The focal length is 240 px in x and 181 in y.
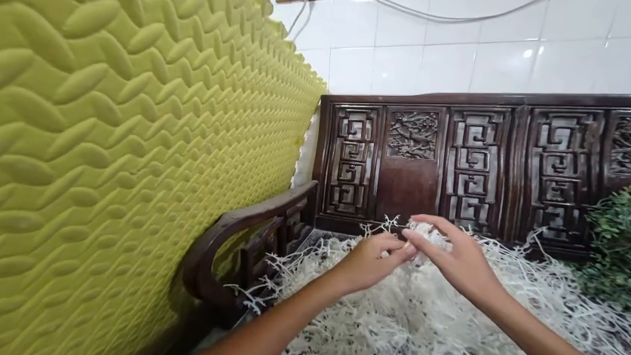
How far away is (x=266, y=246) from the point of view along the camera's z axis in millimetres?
620

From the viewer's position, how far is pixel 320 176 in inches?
33.25

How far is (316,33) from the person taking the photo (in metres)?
0.717

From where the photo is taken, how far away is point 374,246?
364 millimetres

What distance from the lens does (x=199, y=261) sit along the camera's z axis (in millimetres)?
389

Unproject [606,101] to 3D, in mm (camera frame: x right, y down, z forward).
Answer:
(788, -267, 550)

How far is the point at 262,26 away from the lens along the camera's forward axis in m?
0.227

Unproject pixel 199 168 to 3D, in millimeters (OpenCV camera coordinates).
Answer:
(-138, -16, 294)

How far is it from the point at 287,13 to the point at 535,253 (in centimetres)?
126.4

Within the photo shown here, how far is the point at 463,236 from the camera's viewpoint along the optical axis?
0.323 meters

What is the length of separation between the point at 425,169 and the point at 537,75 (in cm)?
48.5

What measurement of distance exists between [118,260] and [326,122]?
698mm

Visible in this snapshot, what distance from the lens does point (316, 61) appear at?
2.489 ft

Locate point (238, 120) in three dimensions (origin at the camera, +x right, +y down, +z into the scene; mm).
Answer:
(-107, -104, 323)

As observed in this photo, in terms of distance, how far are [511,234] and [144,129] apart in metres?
0.925

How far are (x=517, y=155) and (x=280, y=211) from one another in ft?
2.347

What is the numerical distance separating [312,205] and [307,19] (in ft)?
2.796

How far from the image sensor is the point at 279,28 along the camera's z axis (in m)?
0.275
